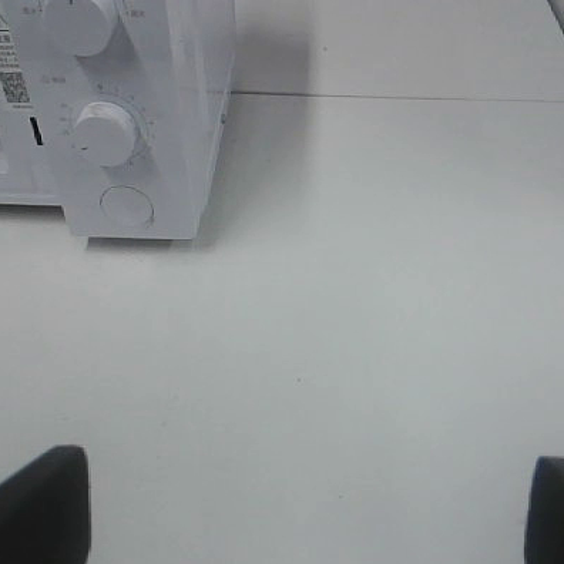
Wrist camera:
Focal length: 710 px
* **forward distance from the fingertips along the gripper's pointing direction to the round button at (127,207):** 396 millimetres
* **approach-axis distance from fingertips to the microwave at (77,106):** 364 millimetres
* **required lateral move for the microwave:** left
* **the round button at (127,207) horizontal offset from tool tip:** 124 millimetres left
